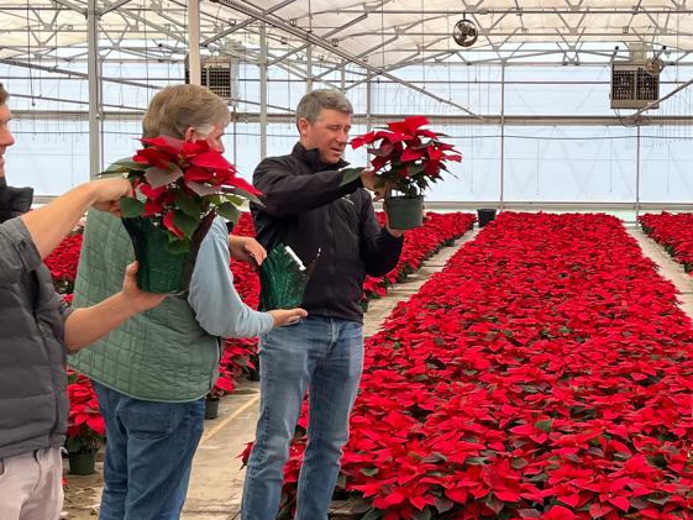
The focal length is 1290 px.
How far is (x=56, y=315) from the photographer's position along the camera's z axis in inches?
106

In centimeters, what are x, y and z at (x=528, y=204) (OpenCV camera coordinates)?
(466, -142, 3297)

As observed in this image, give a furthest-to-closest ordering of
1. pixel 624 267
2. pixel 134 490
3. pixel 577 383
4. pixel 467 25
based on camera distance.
1. pixel 467 25
2. pixel 624 267
3. pixel 577 383
4. pixel 134 490

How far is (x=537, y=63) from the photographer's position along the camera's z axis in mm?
31790

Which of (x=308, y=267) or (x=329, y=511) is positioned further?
(x=329, y=511)

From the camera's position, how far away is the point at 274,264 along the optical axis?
395cm

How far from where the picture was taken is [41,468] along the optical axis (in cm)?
266

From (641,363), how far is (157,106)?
4311 mm

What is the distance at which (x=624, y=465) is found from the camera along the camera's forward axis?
4.77 m

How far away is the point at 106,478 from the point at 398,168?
1.45 meters

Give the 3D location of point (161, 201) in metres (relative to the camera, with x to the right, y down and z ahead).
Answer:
(-0.37, -0.12, 2.68)

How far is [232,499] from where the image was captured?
19.2ft

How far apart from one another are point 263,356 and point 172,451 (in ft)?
2.49

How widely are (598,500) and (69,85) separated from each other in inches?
1237

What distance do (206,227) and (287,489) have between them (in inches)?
107

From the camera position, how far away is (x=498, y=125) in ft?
109

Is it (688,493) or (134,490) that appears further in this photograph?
(688,493)

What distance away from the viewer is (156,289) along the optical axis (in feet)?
9.03

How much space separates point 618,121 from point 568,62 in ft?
7.43

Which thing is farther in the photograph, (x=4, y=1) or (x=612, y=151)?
(x=612, y=151)

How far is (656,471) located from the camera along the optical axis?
15.8ft

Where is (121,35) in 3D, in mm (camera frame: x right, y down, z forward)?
(-4434, -4456, 26639)

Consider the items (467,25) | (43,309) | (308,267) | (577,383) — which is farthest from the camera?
(467,25)
